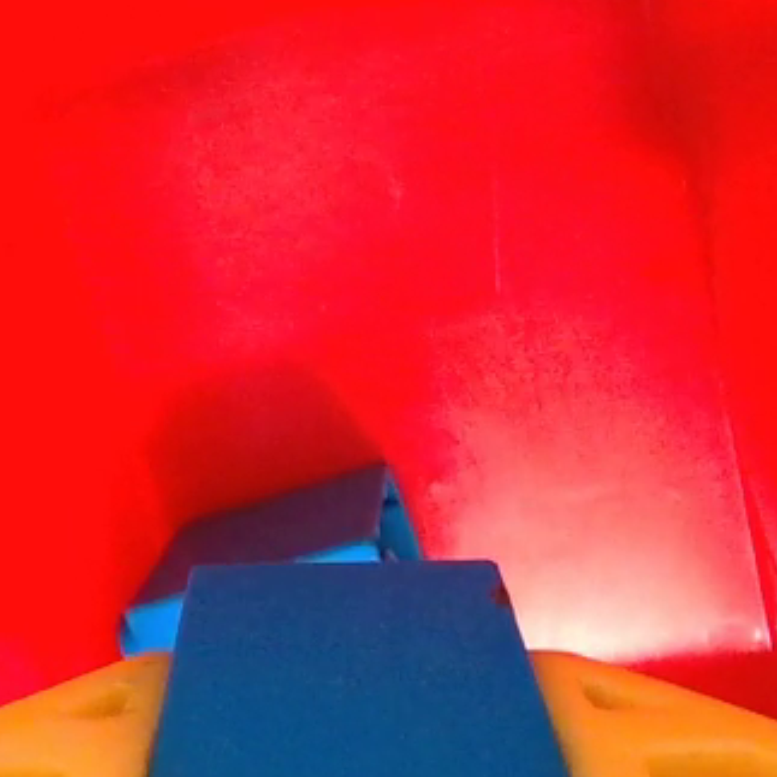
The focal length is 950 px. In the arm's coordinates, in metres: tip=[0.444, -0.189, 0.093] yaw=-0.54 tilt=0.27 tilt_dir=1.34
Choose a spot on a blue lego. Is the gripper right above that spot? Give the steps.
Blue lego: at (359, 773)
Where the gripper would land: (386, 512)
Error right in the picture: about 0.002 m
Error up in the picture: about 0.009 m, ignoring height (the point only appears below the landing spot because of the viewpoint)
Picture right, in the arm's axes = (cos(yaw), sin(yaw)) = (cos(-0.54), sin(-0.54)) = (0.858, -0.514)
Picture up, in the arm's axes = (-sin(yaw), cos(yaw)) = (0.514, 0.858)
Move = error right * picture right + error up * picture up = 0.002 * (0.858, -0.514) + 0.009 * (0.514, 0.858) = (0.006, 0.007) m
Goal = tip + move = (0.444, -0.189) + (0.006, 0.007) = (0.450, -0.182) m
Length of the move = sqrt(0.006^2 + 0.007^2) = 0.009 m
Lined up (within 0.02 m)? 0.009 < 0.02, so yes
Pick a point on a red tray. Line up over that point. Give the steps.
Red tray: at (87, 162)
Where the gripper would land: (386, 512)
Error right in the picture: about -0.049 m
Error up in the picture: about 0.054 m
Picture right, in the arm's axes = (cos(yaw), sin(yaw)) = (cos(-0.54), sin(-0.54)) = (0.858, -0.514)
Picture up, in the arm's axes = (-sin(yaw), cos(yaw)) = (0.514, 0.858)
Move = error right * picture right + error up * picture up = -0.049 * (0.858, -0.514) + 0.054 * (0.514, 0.858) = (-0.014, 0.072) m
Goal = tip + move = (0.444, -0.189) + (-0.014, 0.072) = (0.430, -0.117) m
Length of the move = sqrt((-0.014)^2 + 0.072^2) = 0.073 m
Lined up already (within 0.02 m)? 0.073 >= 0.02, so no
